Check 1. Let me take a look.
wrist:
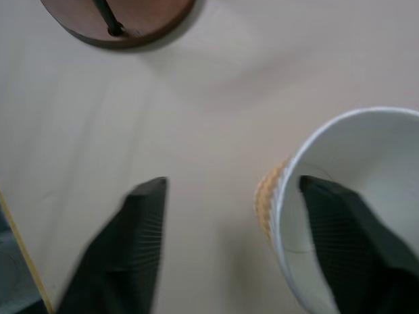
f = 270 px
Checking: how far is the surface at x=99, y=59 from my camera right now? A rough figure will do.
Somewhere near 17 centimeters.

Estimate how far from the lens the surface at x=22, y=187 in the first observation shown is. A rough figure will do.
16 centimeters, roughly.

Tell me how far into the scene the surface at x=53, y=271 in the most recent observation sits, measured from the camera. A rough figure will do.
16 centimeters, roughly.

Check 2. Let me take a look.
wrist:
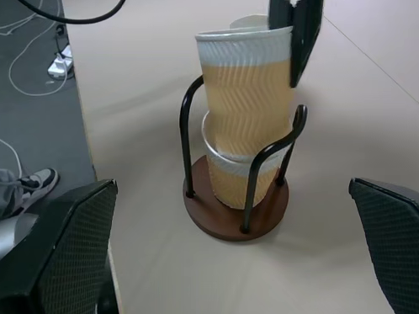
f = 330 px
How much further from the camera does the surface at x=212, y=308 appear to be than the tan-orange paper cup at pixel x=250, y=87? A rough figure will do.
Close to 6 centimeters.

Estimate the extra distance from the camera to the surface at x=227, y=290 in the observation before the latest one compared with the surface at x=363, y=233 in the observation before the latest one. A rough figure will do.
By about 8 centimeters.

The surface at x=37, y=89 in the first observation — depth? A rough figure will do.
About 17 centimeters from the camera.

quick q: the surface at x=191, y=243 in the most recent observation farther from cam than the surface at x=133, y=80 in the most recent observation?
Nope

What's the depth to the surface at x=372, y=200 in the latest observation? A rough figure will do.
Somewhere near 9 centimeters.

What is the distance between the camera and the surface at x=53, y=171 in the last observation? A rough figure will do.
Approximately 117 centimeters.

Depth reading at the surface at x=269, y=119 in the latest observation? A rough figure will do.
About 23 centimeters from the camera.

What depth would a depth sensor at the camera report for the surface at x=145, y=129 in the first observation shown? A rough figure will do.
That's 17 centimeters.

